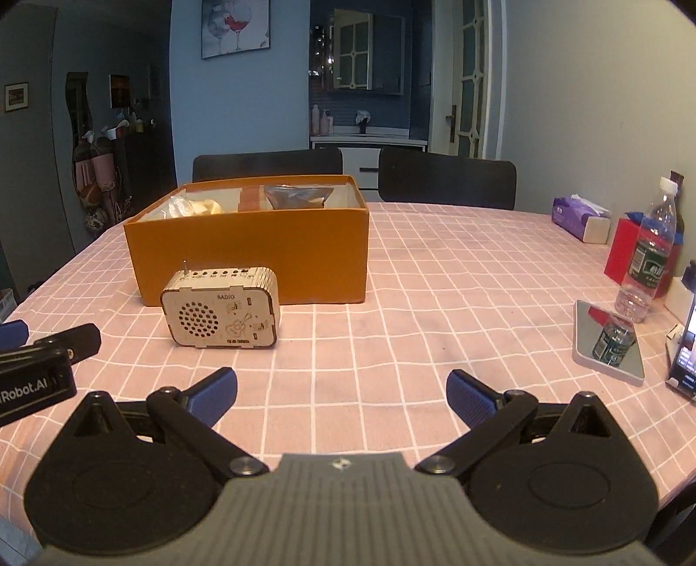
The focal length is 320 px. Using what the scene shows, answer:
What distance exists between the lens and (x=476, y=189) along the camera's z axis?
83.3 centimetres

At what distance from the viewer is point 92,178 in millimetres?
2180

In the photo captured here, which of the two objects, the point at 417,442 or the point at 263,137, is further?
the point at 263,137

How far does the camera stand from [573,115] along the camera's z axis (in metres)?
0.677

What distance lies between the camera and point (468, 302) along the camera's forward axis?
0.403 meters

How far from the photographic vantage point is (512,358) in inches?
12.17

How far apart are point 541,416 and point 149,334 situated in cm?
38.3

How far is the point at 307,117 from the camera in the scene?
1810 millimetres

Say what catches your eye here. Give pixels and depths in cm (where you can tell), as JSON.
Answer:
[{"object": "small mirror", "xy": [609, 348]}, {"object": "red box", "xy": [624, 252]}, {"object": "phone", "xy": [684, 353]}, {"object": "water bottle", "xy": [650, 257]}, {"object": "purple tissue pack", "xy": [578, 217], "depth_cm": 63.8}]

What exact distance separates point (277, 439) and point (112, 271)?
0.461m

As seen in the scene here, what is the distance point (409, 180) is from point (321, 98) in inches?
73.83

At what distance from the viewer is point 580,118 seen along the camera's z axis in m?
0.649

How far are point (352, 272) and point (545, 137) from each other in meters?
0.965

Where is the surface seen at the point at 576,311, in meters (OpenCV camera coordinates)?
(0.322, 0.020, 0.366)

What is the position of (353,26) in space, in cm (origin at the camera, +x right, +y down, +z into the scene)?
(8.4, -215.9, 194.8)

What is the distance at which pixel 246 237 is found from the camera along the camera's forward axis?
1.119ft

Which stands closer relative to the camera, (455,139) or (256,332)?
(256,332)

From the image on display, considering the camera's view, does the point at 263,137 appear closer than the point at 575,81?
No
